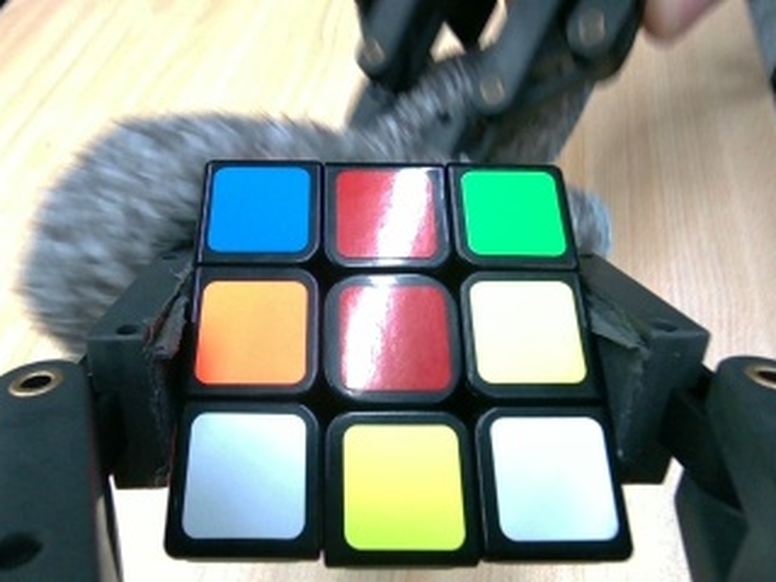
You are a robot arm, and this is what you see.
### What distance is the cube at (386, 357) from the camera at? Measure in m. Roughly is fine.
Depth: 0.08 metres.

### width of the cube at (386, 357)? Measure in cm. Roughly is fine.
Around 2 centimetres across.

